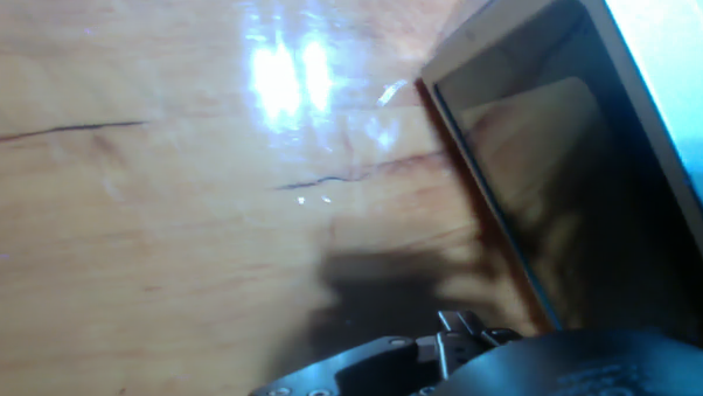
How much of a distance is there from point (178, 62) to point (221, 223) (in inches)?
4.95

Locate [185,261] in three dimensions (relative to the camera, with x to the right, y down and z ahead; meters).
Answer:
(-0.130, 0.049, 0.417)

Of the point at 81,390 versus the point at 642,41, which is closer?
the point at 642,41

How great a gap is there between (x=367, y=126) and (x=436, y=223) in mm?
96

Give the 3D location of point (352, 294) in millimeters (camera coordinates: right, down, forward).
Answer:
(1, 78, 426)

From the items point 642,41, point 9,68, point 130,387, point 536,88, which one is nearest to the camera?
point 642,41

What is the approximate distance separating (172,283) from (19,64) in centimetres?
19.6

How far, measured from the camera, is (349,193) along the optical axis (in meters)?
0.419

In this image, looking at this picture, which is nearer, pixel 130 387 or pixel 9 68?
pixel 9 68

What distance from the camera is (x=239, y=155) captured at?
41.2 cm

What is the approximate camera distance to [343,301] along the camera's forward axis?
0.426 meters

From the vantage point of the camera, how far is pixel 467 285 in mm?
431

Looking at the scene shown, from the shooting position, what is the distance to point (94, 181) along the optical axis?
40.8 cm

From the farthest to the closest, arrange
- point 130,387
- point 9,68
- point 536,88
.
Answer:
point 130,387, point 9,68, point 536,88

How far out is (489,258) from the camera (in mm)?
430

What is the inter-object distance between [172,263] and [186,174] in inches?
2.77

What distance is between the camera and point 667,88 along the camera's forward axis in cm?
15.5

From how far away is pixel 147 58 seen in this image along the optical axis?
40.2cm

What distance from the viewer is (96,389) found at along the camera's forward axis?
1.382 ft

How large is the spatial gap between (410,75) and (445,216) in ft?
0.380

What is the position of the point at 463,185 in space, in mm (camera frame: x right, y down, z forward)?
(90, -10, 424)

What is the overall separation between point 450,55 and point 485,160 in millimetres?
83
